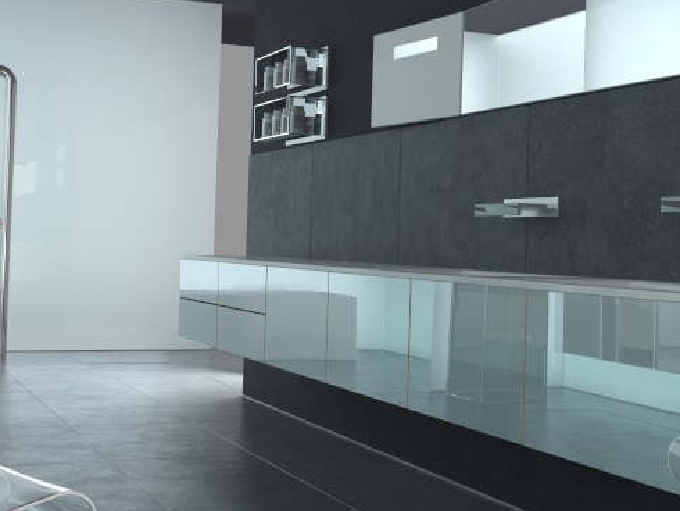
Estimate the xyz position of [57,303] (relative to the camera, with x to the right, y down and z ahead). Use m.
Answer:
(-2.91, 0.49, 12.85)

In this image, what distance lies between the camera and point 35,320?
1277cm

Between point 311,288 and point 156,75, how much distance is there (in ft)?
24.8

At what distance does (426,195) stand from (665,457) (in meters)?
3.29

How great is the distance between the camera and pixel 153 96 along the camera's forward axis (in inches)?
519

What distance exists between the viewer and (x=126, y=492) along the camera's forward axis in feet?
19.3

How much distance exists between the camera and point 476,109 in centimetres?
605

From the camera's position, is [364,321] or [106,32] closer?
[364,321]

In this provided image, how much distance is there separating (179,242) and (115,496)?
7.68 metres

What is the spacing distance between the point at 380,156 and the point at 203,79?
6557 millimetres

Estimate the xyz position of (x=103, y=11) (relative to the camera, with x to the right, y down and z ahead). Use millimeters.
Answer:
(-2486, -2565, 12954)

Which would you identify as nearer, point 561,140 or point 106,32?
point 561,140

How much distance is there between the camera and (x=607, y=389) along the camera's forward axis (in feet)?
12.3

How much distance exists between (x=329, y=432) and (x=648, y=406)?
446 centimetres

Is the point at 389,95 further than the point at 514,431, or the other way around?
the point at 389,95

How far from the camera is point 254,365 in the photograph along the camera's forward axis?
30.6 ft

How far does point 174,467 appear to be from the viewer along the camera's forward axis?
21.4 feet

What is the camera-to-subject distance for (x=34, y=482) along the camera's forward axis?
4.34m

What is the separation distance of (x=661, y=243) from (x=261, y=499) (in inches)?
89.3

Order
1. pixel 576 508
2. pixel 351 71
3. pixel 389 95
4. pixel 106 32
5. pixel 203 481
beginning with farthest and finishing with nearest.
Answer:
pixel 106 32 → pixel 351 71 → pixel 389 95 → pixel 203 481 → pixel 576 508

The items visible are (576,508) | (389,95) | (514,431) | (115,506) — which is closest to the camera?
(514,431)

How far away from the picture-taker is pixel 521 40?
5.66 meters

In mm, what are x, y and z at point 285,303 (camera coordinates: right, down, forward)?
(-285, 249, 6493)
